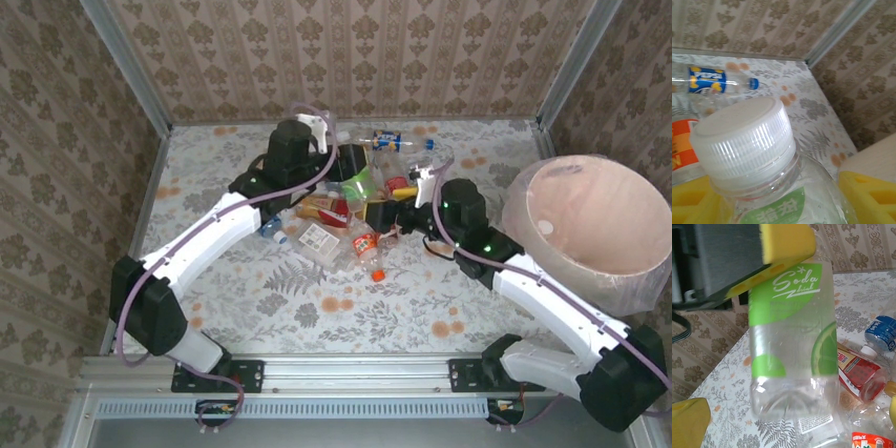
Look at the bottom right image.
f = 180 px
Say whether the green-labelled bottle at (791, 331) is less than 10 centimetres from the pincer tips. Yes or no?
Yes.
